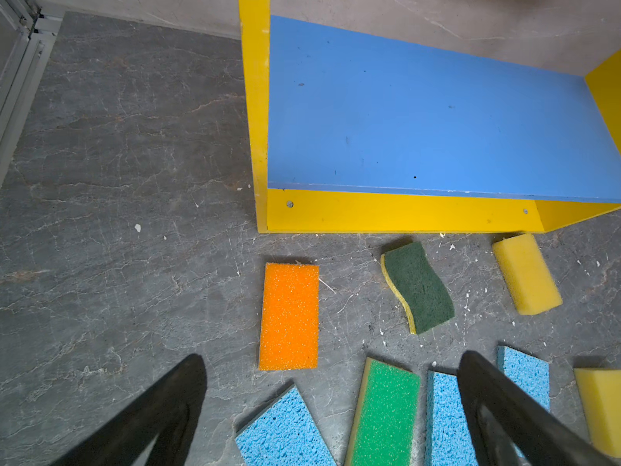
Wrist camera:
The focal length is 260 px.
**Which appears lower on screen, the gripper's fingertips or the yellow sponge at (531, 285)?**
the gripper's fingertips

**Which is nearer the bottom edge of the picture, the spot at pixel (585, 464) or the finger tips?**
the spot at pixel (585, 464)

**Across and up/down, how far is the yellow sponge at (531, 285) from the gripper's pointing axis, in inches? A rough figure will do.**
right: 12, down: 7

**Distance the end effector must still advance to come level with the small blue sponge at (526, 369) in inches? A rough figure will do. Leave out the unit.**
7

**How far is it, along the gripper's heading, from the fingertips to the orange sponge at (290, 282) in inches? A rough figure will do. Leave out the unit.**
8

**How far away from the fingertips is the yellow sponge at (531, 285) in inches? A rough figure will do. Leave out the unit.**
17

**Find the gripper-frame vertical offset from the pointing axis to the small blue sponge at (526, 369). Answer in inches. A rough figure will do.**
down: 10

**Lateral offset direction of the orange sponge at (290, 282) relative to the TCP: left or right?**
left

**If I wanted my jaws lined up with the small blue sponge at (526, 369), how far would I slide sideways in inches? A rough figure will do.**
right: 11

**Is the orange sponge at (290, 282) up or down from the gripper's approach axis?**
down

